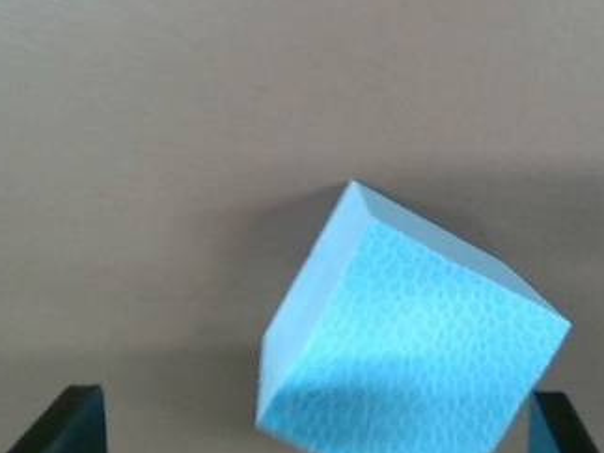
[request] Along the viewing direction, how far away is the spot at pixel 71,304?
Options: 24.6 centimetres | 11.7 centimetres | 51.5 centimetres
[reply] 24.6 centimetres
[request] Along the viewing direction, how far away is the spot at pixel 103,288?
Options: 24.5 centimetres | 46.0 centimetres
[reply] 24.5 centimetres
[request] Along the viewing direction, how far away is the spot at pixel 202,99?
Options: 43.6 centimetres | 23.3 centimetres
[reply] 23.3 centimetres
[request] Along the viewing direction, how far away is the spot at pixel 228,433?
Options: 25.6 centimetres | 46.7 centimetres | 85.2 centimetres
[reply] 25.6 centimetres
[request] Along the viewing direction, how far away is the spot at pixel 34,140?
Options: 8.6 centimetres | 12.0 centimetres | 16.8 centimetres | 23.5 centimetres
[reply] 23.5 centimetres
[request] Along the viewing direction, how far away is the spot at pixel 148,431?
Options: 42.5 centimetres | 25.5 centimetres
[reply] 25.5 centimetres
